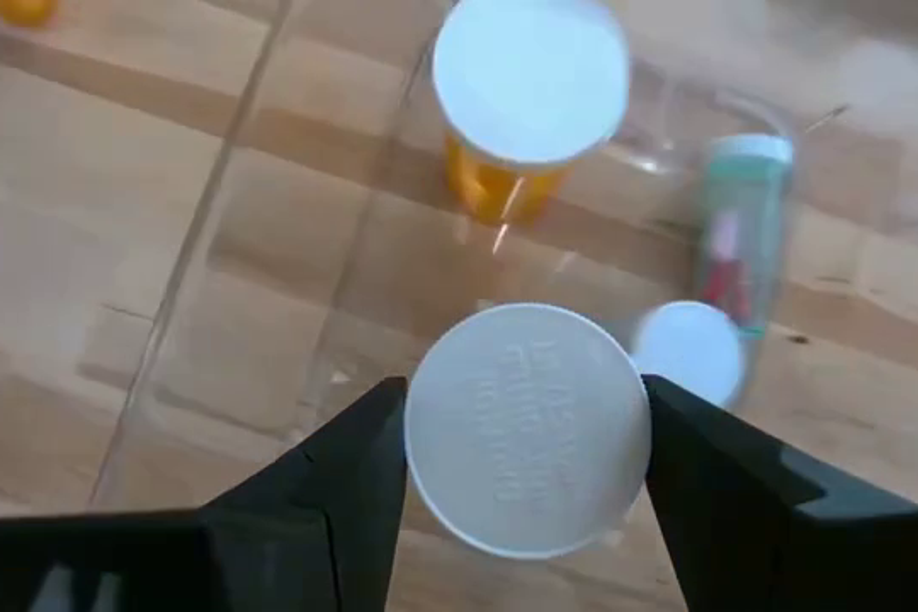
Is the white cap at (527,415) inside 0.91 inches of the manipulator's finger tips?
yes
